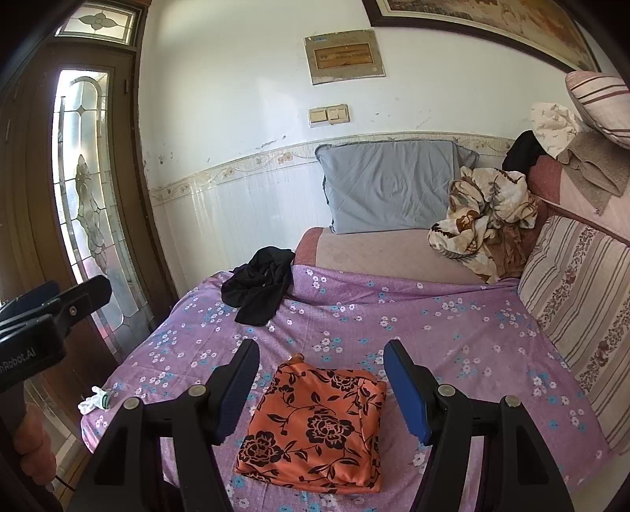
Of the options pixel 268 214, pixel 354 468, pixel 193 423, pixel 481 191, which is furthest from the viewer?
pixel 268 214

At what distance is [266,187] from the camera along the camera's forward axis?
1019 millimetres

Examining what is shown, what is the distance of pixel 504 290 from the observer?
0.668 meters

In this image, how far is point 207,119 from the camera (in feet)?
3.000

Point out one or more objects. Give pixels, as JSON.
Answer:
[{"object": "small white cloth", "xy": [94, 402]}]

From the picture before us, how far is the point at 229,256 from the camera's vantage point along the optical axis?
3.964 feet

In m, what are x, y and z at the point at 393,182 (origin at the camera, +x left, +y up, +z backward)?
(-0.278, 0.345, -0.826)

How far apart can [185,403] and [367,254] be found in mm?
788

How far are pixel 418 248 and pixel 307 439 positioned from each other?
0.681 m

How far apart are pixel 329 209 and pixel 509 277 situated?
0.775 meters

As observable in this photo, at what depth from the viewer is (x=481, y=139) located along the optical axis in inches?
29.89

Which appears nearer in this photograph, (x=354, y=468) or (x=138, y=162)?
(x=354, y=468)

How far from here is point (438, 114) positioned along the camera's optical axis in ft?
2.505

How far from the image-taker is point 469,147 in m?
0.789

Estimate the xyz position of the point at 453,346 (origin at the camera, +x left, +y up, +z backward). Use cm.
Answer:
(-33.9, -18.0, -53.0)

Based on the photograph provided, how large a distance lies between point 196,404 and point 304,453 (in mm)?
311

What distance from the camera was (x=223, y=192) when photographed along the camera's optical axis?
3.492 feet

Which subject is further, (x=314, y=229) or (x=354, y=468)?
(x=314, y=229)
